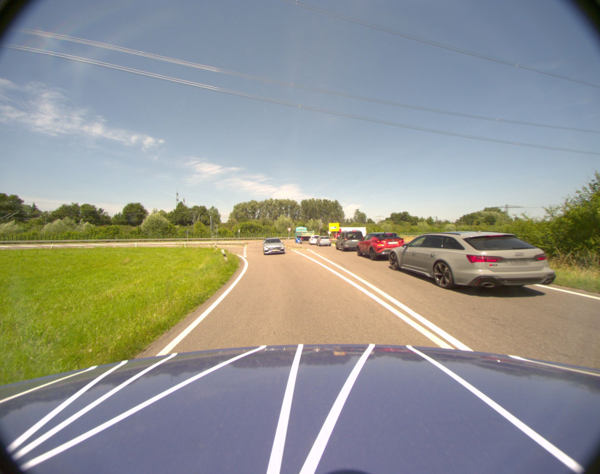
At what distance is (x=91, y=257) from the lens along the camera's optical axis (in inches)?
888

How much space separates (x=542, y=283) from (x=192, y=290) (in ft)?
28.7

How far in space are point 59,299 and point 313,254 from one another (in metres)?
13.9

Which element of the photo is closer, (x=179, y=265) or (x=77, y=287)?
(x=77, y=287)

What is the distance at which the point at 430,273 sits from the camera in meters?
6.01

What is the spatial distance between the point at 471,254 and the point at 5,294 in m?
16.7

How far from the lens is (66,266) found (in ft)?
53.7

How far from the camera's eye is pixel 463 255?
5025 mm

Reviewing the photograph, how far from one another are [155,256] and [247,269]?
679 inches

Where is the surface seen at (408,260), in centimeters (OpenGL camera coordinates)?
(370, -72, -726)

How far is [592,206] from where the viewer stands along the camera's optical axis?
10523mm

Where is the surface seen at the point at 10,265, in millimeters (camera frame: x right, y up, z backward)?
(-23911, -2119, -17307)

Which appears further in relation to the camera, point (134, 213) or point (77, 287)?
point (134, 213)

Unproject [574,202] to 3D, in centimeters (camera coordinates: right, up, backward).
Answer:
(1521, 203, -1172)

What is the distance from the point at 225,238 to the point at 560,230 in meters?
57.6

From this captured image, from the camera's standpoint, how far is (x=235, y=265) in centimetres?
1146

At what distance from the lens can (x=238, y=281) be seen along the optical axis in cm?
825

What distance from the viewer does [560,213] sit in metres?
11.9

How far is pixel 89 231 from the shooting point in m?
51.6

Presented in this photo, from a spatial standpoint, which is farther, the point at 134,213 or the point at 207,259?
the point at 134,213

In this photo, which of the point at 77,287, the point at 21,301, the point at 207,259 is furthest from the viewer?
the point at 207,259

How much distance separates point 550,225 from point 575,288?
510 inches

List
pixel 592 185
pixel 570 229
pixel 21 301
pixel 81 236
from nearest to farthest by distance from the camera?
1. pixel 21 301
2. pixel 592 185
3. pixel 570 229
4. pixel 81 236
